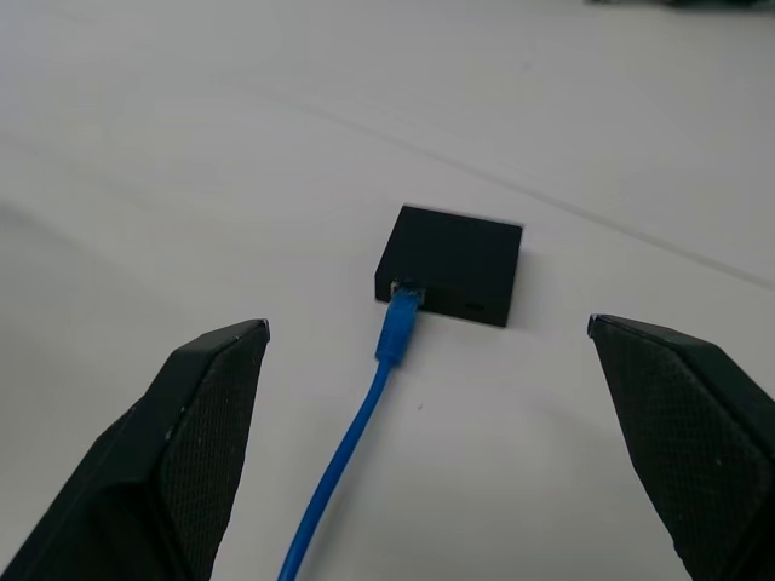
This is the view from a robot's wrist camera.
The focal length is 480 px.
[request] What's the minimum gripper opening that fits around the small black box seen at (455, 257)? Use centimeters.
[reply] 5.1 centimeters
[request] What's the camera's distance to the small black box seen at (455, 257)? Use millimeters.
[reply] 188 millimeters
